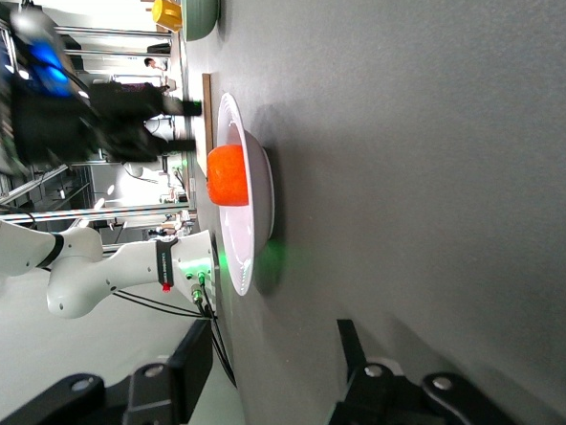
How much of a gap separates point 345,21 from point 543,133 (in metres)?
0.137

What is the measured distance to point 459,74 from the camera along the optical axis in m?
0.128

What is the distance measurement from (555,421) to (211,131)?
32.15 inches

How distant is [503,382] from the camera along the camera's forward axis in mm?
119

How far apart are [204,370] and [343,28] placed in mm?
188

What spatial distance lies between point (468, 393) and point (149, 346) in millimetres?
967

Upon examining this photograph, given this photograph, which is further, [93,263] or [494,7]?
[93,263]

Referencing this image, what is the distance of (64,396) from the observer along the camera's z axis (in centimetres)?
10.2

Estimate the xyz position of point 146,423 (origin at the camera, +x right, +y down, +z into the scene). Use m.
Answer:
(-0.032, 0.049, 0.086)

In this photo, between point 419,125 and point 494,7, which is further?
point 419,125

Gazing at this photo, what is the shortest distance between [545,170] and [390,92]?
8.3 centimetres

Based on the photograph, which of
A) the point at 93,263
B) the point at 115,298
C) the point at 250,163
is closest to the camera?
the point at 250,163

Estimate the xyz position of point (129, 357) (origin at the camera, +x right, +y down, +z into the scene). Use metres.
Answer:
(-0.373, 0.353, 0.902)

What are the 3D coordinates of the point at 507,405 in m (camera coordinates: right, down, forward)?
(0.073, 0.063, 0.118)

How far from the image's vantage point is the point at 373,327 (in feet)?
0.651

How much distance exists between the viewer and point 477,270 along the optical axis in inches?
4.99

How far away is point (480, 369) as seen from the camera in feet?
0.420

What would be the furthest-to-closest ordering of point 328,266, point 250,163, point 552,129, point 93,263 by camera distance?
point 93,263, point 250,163, point 328,266, point 552,129

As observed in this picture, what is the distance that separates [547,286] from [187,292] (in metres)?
0.940

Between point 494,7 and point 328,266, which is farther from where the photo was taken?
point 328,266

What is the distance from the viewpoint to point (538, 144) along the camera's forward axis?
0.334ft

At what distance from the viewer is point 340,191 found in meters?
0.225

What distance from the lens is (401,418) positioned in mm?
102
